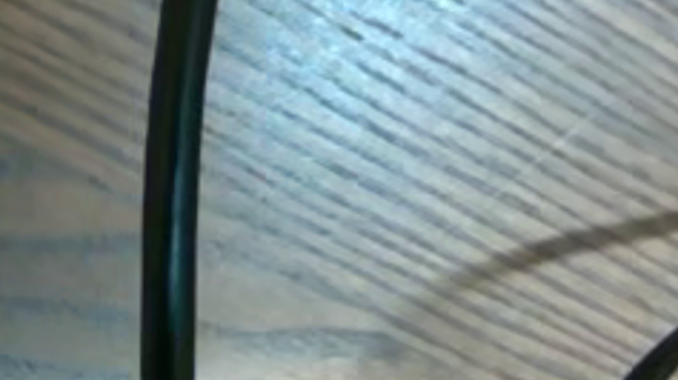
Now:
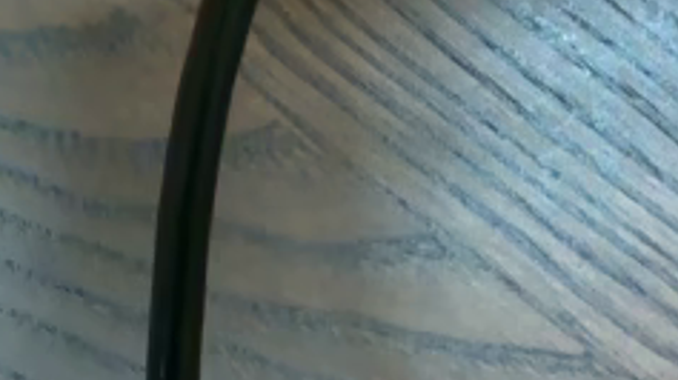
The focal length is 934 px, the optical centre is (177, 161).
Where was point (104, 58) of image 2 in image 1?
out of view
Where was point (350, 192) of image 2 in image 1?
out of view
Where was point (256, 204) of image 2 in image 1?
out of view
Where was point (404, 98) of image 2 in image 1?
out of view
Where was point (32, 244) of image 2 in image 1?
out of view
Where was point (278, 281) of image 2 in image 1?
out of view
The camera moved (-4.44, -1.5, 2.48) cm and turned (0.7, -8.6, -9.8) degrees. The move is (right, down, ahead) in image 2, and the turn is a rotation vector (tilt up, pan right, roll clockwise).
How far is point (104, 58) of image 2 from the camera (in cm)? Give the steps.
Match in image 1: out of view, so can't triangulate
Depth by eye ≈ 15.2 cm
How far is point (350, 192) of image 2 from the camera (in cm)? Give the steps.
Match in image 1: out of view, so can't triangulate
Depth by eye ≈ 15.2 cm
